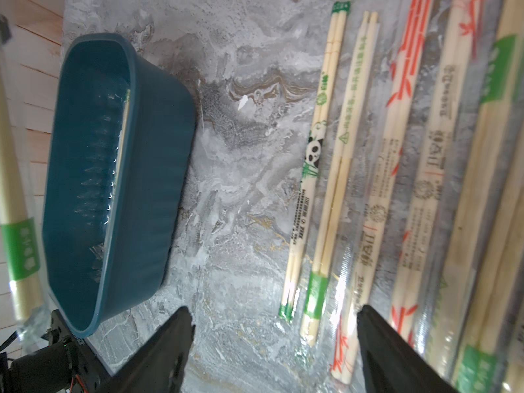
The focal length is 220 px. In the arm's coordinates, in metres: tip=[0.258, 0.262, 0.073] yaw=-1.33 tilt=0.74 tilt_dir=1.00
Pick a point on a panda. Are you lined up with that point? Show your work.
Panda: at (314, 146)
Spot straight below the gripper: (324, 281)
Error right in the picture ~ -0.006 m
Error up in the picture ~ 0.083 m
Picture right, in the arm's axes = (cos(yaw), sin(yaw)) = (cos(-1.33), sin(-1.33)) = (0.238, -0.971)
Picture up, in the arm's axes = (-sin(yaw), cos(yaw)) = (0.971, 0.238)
Move = error right * picture right + error up * picture up = -0.006 * (0.238, -0.971) + 0.083 * (0.971, 0.238) = (0.079, 0.026) m
Target = tip + move = (0.258, 0.262) + (0.079, 0.026) = (0.337, 0.288) m
Distance to move = sqrt(0.079**2 + 0.026**2) = 0.083 m
Lined up (within 0.02 m)? 0.083 >= 0.02, so no
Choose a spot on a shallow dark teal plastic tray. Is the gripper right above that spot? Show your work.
Shallow dark teal plastic tray: at (117, 279)
Spot straight below the gripper: (324, 281)
Error right in the picture ~ -0.154 m
Error up in the picture ~ -0.012 m
Picture right, in the arm's axes = (cos(yaw), sin(yaw)) = (cos(-1.33), sin(-1.33)) = (0.238, -0.971)
Picture up, in the arm's axes = (-sin(yaw), cos(yaw)) = (0.971, 0.238)
Move = error right * picture right + error up * picture up = -0.154 * (0.238, -0.971) + (-0.012) * (0.971, 0.238) = (-0.048, 0.147) m
Target = tip + move = (0.258, 0.262) + (-0.048, 0.147) = (0.210, 0.409) m
Distance to move = sqrt((-0.048)**2 + 0.147**2) = 0.155 m
Lined up (within 0.02 m)? 0.155 >= 0.02, so no
